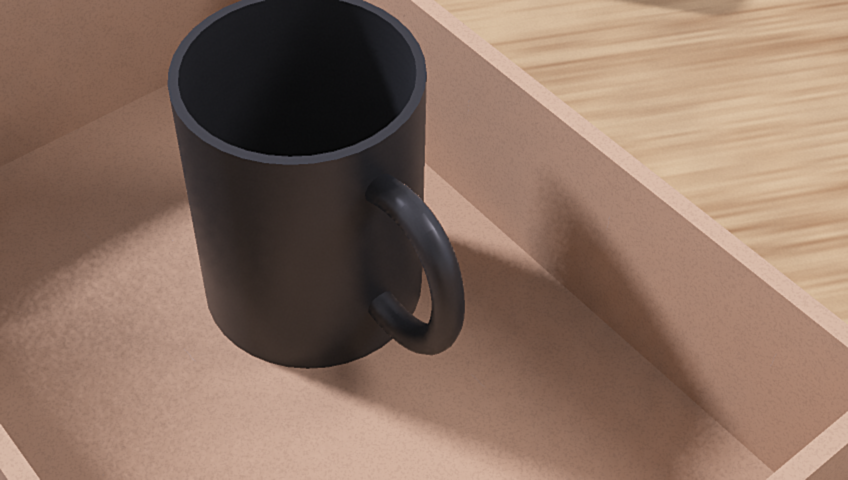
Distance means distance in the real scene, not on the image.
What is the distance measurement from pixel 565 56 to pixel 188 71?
19.8 centimetres

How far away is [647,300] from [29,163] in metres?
0.237

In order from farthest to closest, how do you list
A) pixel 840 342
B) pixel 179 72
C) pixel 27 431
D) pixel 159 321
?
pixel 159 321, pixel 27 431, pixel 179 72, pixel 840 342

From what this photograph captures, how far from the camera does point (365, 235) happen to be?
385 millimetres

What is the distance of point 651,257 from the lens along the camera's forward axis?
1.313ft

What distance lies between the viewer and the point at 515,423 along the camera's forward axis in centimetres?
41.4

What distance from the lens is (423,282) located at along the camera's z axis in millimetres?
452

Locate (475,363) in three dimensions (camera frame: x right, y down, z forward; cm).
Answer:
(1.7, 4.1, 42.9)

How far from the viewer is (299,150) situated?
45.2 cm

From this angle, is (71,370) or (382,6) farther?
(382,6)

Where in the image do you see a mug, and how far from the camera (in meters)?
[320, 217], 0.371 meters

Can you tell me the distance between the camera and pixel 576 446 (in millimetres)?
409

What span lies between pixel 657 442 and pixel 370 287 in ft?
0.341

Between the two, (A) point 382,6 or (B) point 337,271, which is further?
(A) point 382,6

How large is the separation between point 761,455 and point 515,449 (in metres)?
0.077

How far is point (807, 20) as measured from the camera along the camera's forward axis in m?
0.553

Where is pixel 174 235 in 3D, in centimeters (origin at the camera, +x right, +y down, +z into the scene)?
(-9.0, -0.2, 46.4)

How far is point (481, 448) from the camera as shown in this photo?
408 mm
